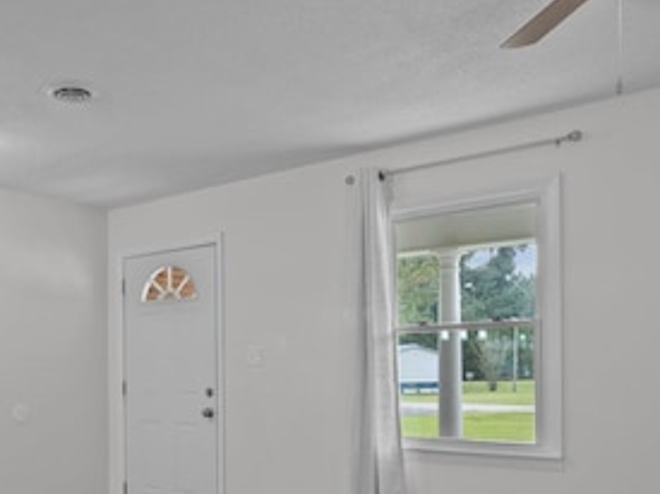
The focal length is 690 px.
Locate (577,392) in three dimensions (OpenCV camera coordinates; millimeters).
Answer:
(1296, 817, 4003)

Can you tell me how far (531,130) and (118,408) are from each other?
3653mm

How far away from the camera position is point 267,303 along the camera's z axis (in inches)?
197

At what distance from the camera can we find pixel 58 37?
114 inches

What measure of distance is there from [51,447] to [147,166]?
7.53ft

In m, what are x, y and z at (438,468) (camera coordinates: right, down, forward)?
(0.64, 1.36, 4.24)

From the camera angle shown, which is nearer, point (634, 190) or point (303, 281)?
point (634, 190)

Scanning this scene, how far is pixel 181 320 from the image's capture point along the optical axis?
5.38 metres

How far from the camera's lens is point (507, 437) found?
13.6 feet

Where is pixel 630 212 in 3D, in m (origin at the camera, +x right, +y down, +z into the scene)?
(1.49, -0.13, 4.06)

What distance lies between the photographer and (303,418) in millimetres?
4721

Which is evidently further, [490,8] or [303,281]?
[303,281]

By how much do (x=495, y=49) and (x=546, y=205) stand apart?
1.14m

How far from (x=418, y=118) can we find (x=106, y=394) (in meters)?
3.32

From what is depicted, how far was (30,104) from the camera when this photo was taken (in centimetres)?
354

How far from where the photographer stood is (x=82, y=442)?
17.3 ft

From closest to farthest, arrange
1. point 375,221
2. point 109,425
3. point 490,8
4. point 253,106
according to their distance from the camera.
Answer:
point 490,8 < point 253,106 < point 375,221 < point 109,425

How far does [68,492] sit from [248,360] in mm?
1849

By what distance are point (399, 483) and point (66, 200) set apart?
11.1ft

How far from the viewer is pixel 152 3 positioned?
2747mm

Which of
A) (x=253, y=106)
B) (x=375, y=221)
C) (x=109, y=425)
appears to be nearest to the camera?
(x=253, y=106)

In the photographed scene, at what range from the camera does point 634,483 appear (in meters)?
3.77
